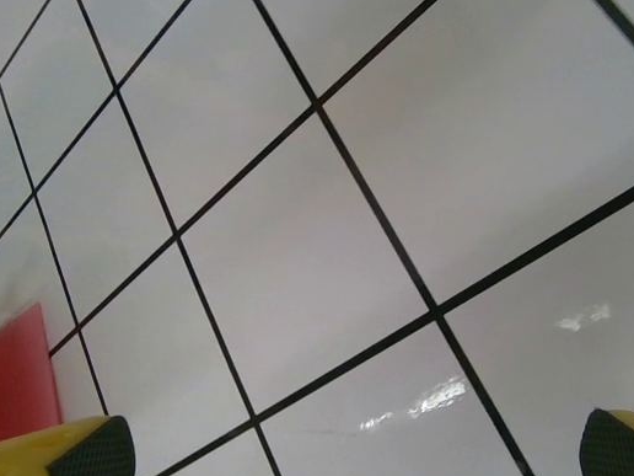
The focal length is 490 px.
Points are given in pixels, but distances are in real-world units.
What is the distance between point (145, 177) and point (544, 78), measured point to point?
=> 0.201 meters.
What is the distance between point (113, 257) and point (419, 100), measured point to point?
=> 0.191 meters.
What is the distance between point (251, 276) and point (340, 475), measured point to point?
=> 0.093 meters.
Please tell me whether point (371, 396) or point (145, 177) is farther from the camera.
=> Point (145, 177).
Say the depth of point (419, 100).
=> 0.183 meters.
distance camera point (251, 276)
=> 0.223 meters.
